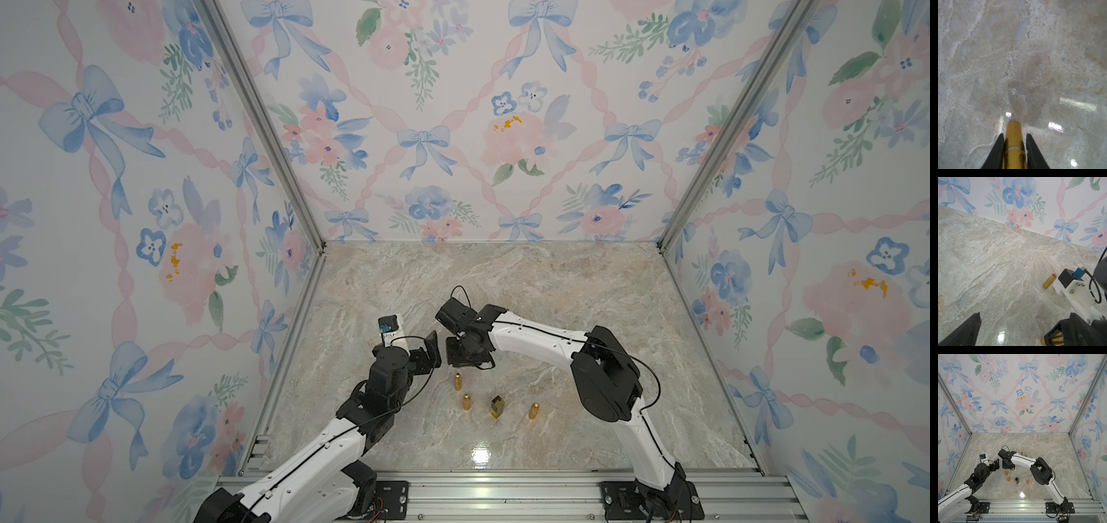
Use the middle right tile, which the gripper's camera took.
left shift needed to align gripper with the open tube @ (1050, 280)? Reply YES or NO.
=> NO
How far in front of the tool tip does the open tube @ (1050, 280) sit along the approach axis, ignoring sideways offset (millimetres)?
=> Approximately 168mm.
